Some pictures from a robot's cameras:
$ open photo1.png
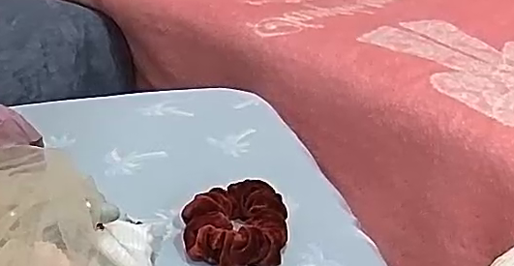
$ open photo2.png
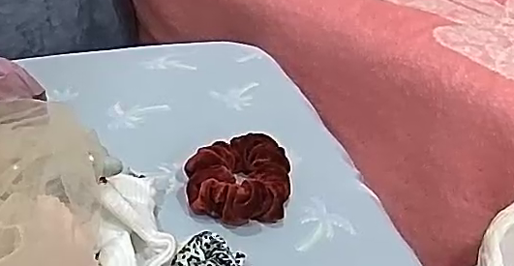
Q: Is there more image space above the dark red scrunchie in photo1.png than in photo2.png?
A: yes
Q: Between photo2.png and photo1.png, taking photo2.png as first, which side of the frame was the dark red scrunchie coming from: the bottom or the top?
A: the top
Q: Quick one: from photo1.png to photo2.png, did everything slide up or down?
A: up
